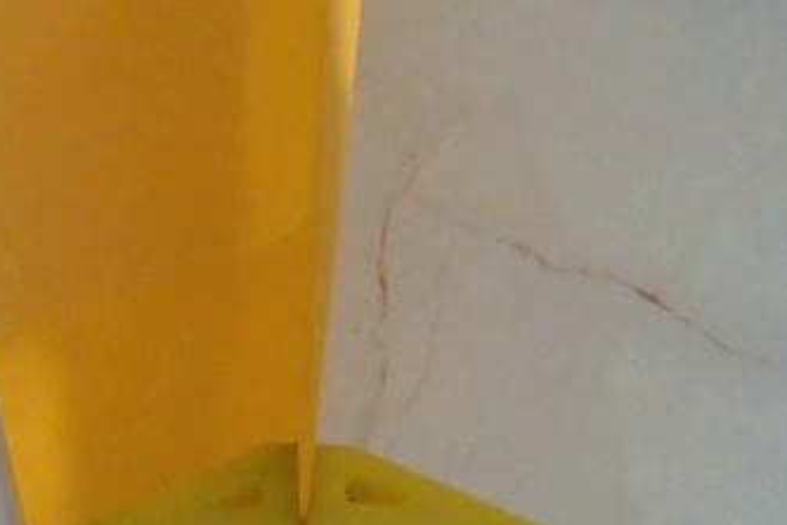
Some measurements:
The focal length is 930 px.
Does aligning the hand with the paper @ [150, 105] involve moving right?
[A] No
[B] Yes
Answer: [A] No
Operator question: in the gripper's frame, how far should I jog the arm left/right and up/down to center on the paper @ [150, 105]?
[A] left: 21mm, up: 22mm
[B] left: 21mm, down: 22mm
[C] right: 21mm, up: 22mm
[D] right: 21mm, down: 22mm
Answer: [A] left: 21mm, up: 22mm
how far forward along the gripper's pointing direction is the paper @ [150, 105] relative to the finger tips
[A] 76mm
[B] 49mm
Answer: [B] 49mm
